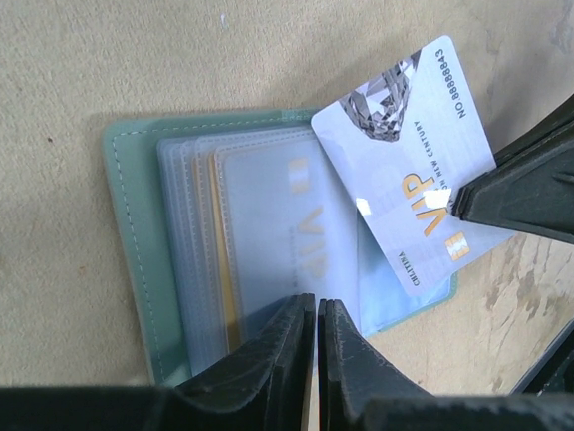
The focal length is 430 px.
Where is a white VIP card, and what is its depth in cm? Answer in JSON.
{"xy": [401, 132], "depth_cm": 15.0}
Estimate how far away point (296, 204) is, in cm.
14.2
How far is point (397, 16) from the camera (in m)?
0.17
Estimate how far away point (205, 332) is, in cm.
13.2
